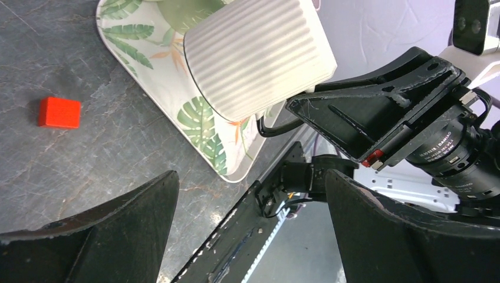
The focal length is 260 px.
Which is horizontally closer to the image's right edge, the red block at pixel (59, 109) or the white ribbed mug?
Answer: the white ribbed mug
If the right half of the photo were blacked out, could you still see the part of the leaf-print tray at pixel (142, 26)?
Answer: yes
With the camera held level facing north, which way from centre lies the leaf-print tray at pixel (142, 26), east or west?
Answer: west
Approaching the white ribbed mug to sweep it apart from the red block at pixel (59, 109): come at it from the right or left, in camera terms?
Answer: left
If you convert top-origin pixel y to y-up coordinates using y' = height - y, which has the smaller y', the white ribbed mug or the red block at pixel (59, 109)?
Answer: the red block
